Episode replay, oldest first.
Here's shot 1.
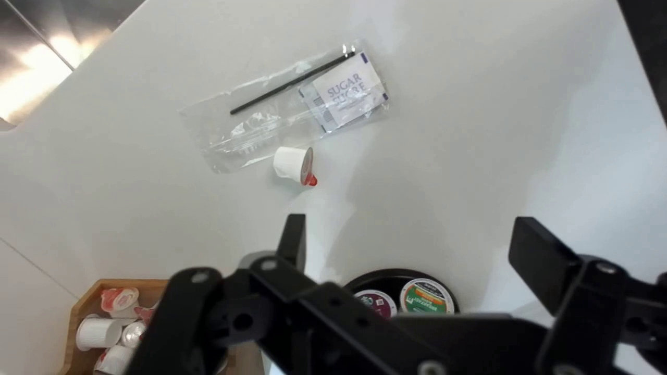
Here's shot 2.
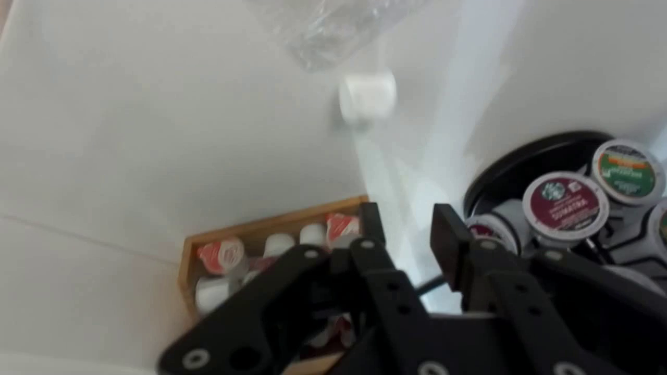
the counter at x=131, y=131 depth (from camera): 25 cm.
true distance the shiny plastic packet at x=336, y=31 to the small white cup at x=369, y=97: 5 cm.
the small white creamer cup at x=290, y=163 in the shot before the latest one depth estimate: 33 cm.
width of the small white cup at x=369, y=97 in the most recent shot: 4 cm.
